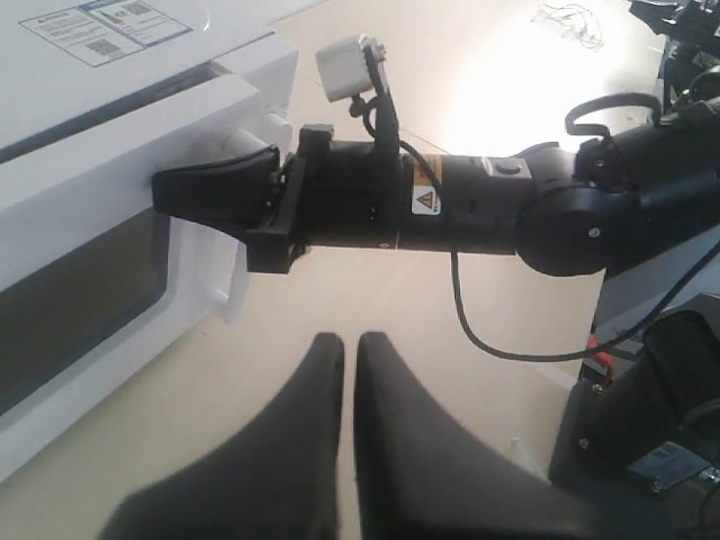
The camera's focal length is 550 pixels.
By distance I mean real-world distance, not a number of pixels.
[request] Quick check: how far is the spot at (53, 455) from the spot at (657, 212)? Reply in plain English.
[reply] The Euclidean distance from the spot at (53, 455) to the spot at (657, 212) measures 451 millimetres.
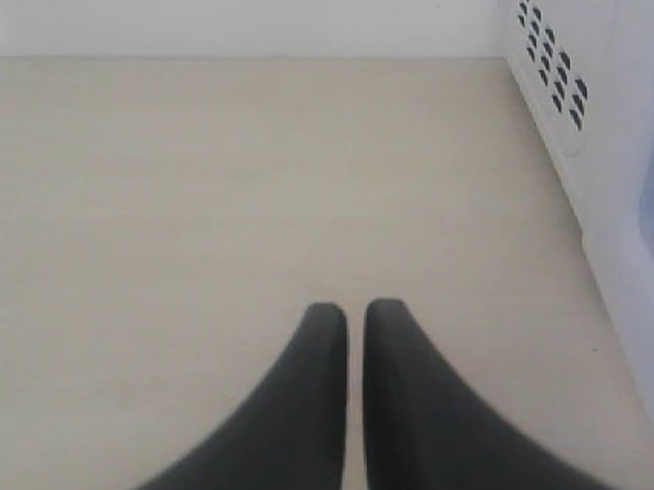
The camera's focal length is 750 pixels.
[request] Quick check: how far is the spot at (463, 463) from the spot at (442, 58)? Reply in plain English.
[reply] The Euclidean distance from the spot at (463, 463) to the spot at (442, 58) measures 600 millimetres.
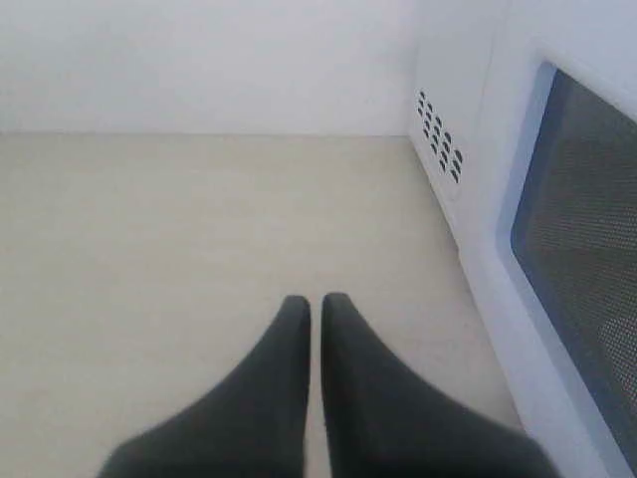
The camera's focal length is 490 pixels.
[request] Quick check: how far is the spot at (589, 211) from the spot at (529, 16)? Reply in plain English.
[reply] The Euclidean distance from the spot at (589, 211) to the spot at (529, 16) measures 118 millimetres.
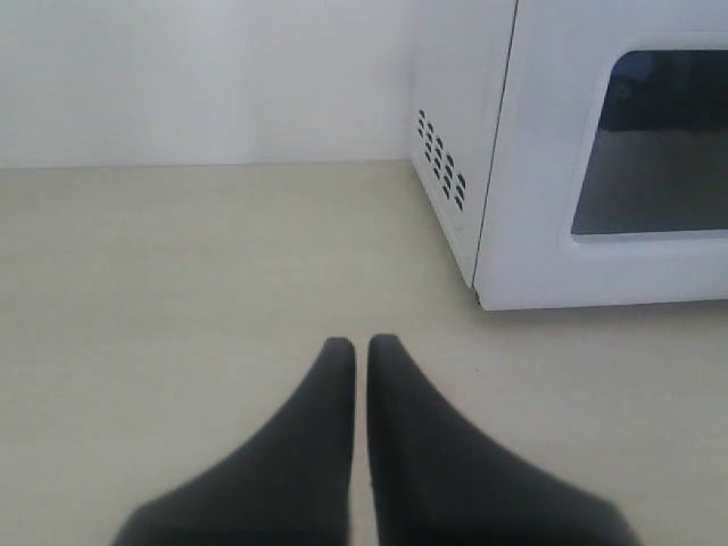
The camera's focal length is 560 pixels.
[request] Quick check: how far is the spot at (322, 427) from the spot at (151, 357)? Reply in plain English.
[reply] The Euclidean distance from the spot at (322, 427) to the spot at (151, 357) measures 340 millimetres.
